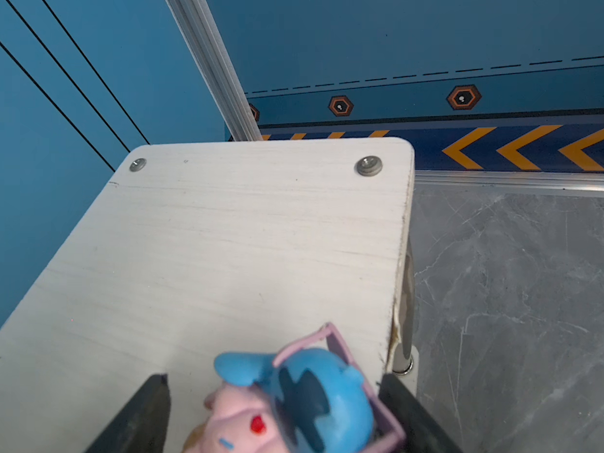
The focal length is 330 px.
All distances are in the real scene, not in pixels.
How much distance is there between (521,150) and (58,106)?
69.3 centimetres

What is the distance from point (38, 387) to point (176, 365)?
0.233 feet

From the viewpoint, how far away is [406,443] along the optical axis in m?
0.083

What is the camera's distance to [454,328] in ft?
1.478

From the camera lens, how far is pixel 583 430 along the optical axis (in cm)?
37.0

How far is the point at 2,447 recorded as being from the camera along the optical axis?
0.424 feet

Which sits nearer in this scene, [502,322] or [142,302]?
[142,302]

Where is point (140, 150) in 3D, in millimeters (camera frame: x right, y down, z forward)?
(-121, -53, 231)

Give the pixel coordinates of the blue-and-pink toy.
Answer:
(292, 424)

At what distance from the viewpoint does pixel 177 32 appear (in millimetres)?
511

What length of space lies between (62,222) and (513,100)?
2.137ft

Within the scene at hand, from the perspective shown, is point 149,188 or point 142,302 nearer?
point 142,302

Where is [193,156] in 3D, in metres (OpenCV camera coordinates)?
(-0.072, -0.044, 0.206)

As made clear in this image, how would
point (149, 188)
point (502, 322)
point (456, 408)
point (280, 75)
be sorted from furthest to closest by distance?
point (280, 75) → point (502, 322) → point (456, 408) → point (149, 188)

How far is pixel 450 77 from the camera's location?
50.8cm

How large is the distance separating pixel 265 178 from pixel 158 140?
405 mm

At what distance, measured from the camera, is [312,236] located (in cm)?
14.6

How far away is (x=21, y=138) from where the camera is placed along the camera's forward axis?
1.072ft
